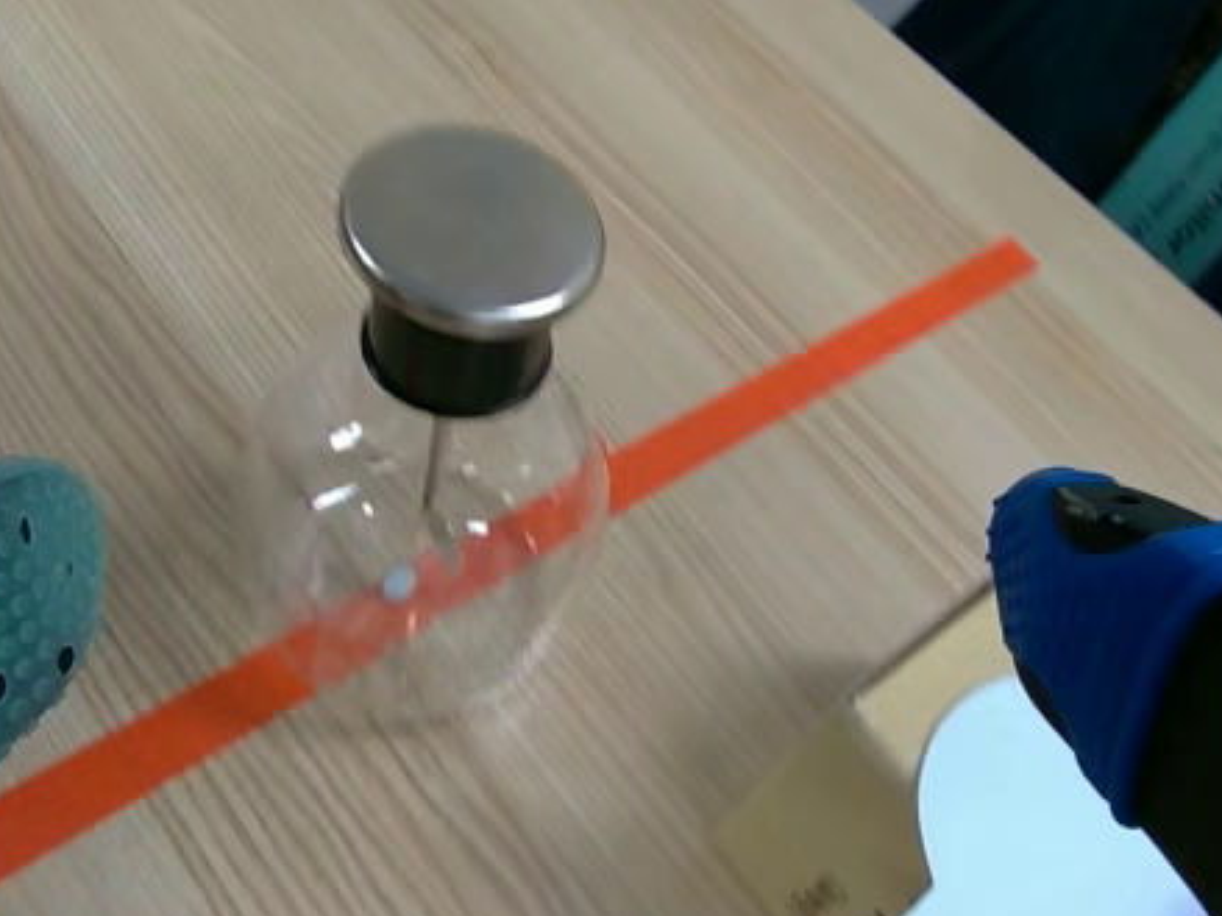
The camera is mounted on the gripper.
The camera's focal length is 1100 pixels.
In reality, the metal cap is 4.8 cm wide.
